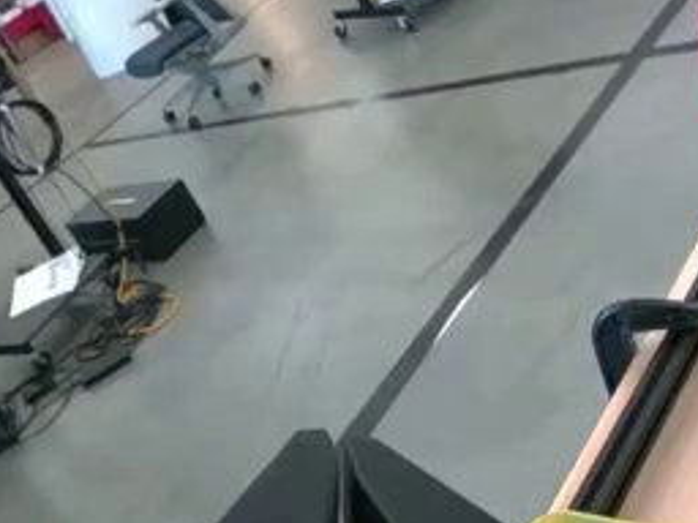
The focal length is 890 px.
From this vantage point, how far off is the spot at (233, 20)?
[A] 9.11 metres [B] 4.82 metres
[B] 4.82 metres
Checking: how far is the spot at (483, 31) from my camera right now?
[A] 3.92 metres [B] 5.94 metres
[A] 3.92 metres
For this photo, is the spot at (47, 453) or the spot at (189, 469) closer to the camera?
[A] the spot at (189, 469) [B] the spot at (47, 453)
[A] the spot at (189, 469)
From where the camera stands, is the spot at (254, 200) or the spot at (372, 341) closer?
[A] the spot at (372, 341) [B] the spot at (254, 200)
[A] the spot at (372, 341)
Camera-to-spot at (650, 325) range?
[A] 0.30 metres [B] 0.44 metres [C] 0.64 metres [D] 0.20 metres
[C] 0.64 metres
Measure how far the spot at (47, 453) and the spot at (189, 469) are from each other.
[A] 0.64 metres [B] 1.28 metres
[A] 0.64 metres
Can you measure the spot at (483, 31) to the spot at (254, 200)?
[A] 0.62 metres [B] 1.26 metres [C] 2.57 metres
[B] 1.26 metres
